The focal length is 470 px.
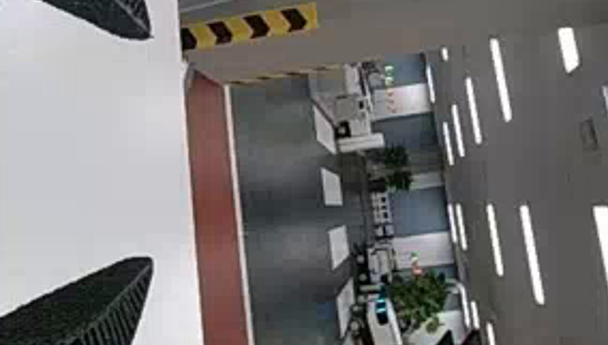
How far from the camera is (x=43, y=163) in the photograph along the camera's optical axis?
1.222 ft

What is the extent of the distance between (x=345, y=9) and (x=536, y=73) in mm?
3534

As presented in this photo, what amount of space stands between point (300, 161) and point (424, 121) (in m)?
5.504

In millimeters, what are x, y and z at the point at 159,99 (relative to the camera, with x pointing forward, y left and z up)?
(557, 170, 87)

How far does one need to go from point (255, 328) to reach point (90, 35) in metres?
3.049

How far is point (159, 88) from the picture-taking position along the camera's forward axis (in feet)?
1.836

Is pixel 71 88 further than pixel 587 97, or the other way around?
pixel 587 97

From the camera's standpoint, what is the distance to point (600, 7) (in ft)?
7.788

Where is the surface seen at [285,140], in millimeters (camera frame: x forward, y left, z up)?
(4882, 183, 342)

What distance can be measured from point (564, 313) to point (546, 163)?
1.681 m

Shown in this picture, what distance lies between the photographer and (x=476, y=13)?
2.316 metres

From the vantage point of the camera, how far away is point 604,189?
3.591 metres

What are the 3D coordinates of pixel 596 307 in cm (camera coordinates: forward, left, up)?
(414.0, -267.4, -123.5)

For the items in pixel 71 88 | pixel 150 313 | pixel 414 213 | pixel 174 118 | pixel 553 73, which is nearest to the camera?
pixel 71 88

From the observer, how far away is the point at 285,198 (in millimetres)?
4555

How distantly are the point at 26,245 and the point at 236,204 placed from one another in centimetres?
289.6

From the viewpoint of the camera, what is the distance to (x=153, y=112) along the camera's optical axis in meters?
0.538

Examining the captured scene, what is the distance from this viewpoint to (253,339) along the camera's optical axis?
319.0 cm

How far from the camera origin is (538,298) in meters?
5.898

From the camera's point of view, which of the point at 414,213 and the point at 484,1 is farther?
the point at 414,213

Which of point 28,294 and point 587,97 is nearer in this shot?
point 28,294

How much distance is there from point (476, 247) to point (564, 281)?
415.1 cm

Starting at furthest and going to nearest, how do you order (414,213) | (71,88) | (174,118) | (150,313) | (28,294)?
(414,213)
(174,118)
(150,313)
(71,88)
(28,294)
